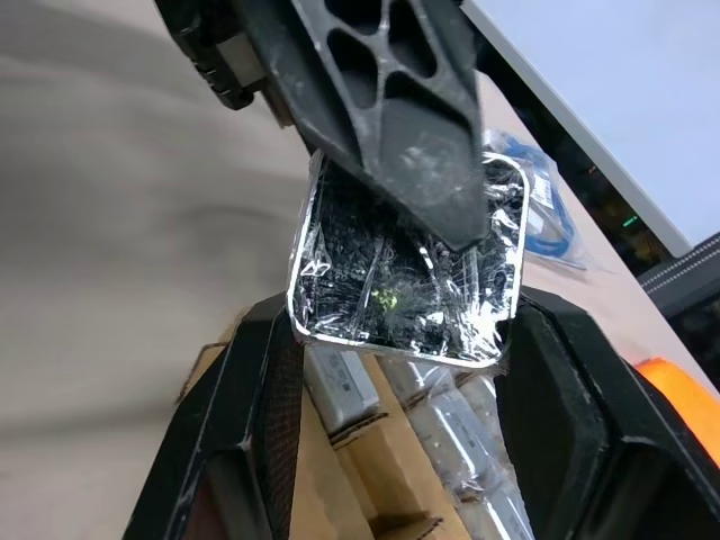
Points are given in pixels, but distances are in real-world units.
Prompt: How distant is pixel x=591, y=523 from pixel x=152, y=241? Write numbers in words.
Response: twenty-two centimetres

Prompt: Distance of pixel x=603, y=291 from the lens? Write numbers in words.
Response: forty-nine centimetres

Prompt: i need the depth for pixel x=379, y=468
Write numbers in words.
Response: twenty centimetres

